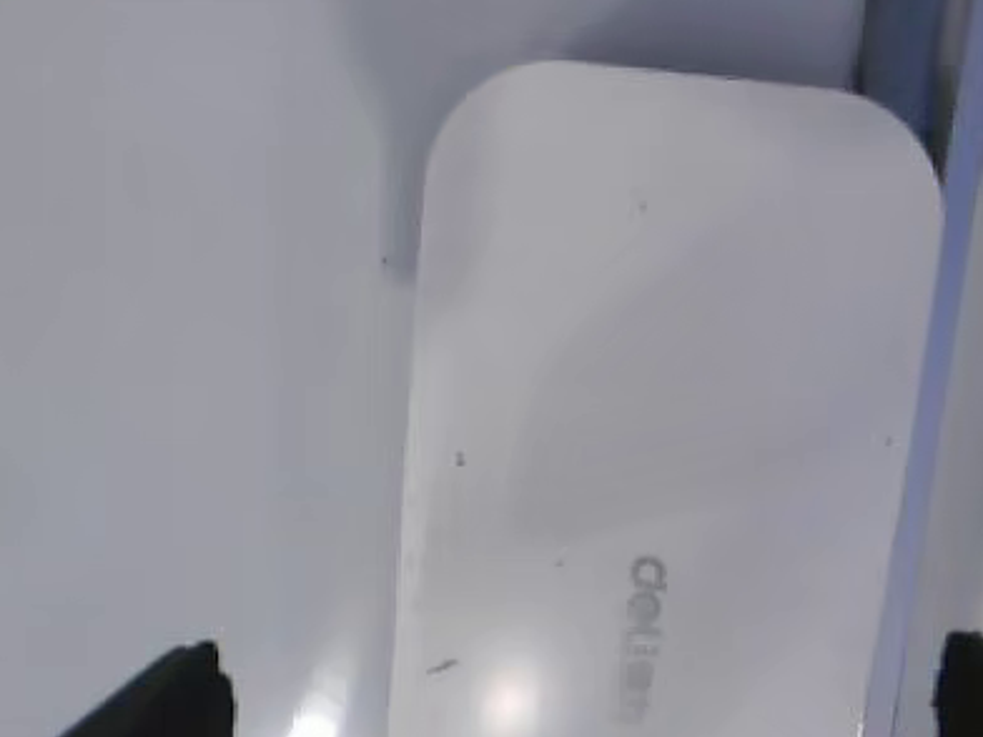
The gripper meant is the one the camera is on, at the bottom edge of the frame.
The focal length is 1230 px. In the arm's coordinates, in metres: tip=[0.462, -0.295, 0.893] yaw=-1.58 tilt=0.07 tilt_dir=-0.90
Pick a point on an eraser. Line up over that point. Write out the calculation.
Eraser: at (648, 532)
Where the gripper would land: (559, 548)
Error right in the image ≈ 0.011 m
Error up in the image ≈ 0.002 m
Image right, in the arm's axes = (cos(yaw), sin(yaw)) = (cos(-1.58), sin(-1.58)) = (-0.009, -1.000)
Image up, in the arm's axes = (-sin(yaw), cos(yaw)) = (1.000, -0.009)
Move = error right × image right + error up × image up = 0.011 × (-0.009, -1.000) + 0.002 × (1.000, -0.009) = (0.002, -0.011) m
Goal = tip + move = (0.462, -0.295) + (0.002, -0.011) = (0.464, -0.306) m
Distance to move = √(0.002² + (-0.011)²) = 0.011 m
Lined up before the move (within 0.02 m)? 0.011 < 0.02, so yes
